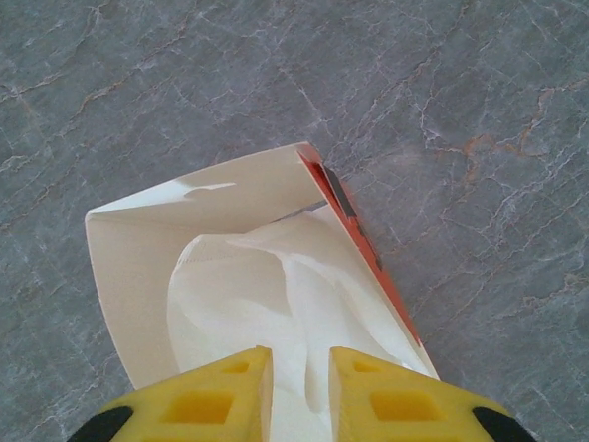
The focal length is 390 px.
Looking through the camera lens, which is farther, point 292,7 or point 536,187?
point 292,7

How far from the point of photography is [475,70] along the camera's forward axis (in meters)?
0.21

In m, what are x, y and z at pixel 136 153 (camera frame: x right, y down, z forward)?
(-0.090, -0.039, 0.224)

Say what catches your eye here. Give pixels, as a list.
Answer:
- open filter box (148, 234)

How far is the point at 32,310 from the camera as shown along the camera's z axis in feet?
0.73

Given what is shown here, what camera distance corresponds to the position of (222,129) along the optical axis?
0.22 meters

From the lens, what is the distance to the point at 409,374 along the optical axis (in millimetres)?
75

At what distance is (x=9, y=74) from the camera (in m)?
0.24

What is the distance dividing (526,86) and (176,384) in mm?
221

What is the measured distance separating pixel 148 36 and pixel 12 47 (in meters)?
0.09

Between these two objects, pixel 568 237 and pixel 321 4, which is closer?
pixel 568 237

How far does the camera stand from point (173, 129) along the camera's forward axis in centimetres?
22.3

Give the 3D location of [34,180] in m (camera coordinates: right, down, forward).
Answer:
(-0.153, -0.024, 0.229)

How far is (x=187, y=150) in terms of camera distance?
221 millimetres

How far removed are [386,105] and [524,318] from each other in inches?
5.16

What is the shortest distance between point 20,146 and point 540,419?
0.32 meters

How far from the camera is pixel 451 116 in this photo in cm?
20.6
